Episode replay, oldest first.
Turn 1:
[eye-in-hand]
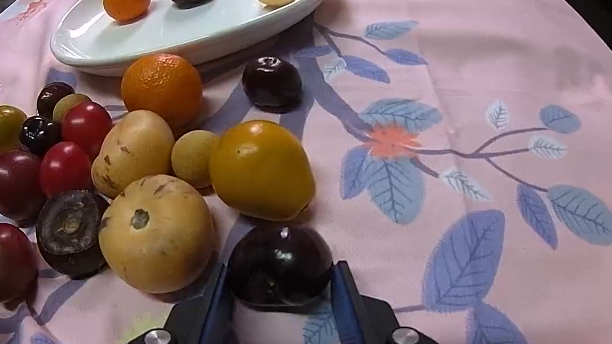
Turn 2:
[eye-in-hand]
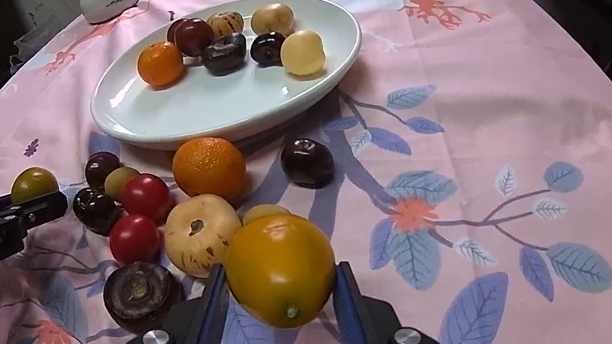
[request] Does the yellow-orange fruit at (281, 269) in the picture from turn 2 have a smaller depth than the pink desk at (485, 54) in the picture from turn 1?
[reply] yes
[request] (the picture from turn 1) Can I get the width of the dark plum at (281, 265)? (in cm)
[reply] 3.3
